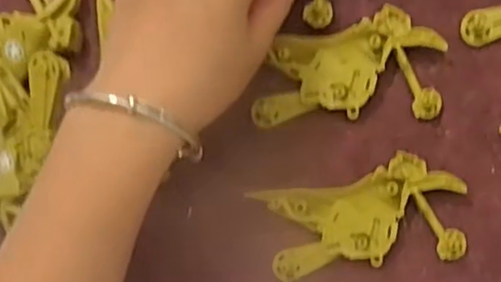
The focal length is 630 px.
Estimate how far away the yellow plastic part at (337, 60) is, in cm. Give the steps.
Endpoints: (251, 108), (442, 99)
Actual size: about 9.8 cm
Size in the image = sqrt((442 - 251)^2 + (108 - 99)^2) = 191 px
Distance = focal length * actual size / size in the image = 630 * 9.8 / 191 = 32.3 cm
